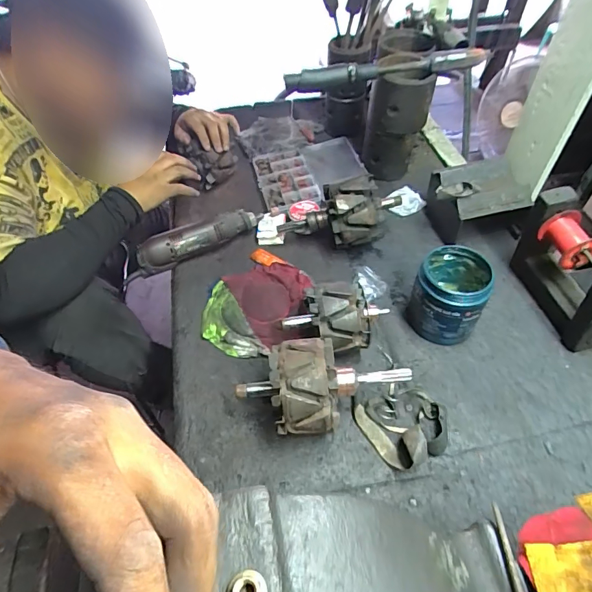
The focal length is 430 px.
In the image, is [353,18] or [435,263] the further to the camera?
[353,18]

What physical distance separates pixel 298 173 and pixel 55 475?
748mm

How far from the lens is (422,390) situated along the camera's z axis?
1.774 ft

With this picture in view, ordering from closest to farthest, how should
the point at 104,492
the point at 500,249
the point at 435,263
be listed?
the point at 104,492
the point at 435,263
the point at 500,249

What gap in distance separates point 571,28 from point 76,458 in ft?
3.03

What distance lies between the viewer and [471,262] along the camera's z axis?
579mm

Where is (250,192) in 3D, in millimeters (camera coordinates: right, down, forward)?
(-85, -193, 805)

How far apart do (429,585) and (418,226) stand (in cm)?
61.0

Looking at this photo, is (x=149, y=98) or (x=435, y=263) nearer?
(x=435, y=263)

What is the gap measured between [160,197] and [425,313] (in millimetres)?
449

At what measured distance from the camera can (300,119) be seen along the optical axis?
3.134 ft

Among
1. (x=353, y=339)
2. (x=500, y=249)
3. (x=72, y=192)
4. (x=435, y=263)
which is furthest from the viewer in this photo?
(x=72, y=192)

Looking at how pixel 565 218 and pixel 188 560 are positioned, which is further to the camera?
pixel 565 218

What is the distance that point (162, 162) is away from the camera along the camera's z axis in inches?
27.40

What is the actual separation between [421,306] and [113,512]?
492 mm

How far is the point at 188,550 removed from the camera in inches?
5.85

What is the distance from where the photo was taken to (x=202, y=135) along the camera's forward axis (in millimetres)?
774

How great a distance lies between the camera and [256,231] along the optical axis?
0.74m

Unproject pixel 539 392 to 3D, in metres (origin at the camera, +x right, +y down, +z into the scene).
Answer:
(0.309, 0.123, 0.550)

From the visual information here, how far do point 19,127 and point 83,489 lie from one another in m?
0.71

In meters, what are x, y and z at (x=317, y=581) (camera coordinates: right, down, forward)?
(0.010, 0.132, 0.200)

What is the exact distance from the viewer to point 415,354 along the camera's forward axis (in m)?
0.58

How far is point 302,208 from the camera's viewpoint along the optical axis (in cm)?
74.4
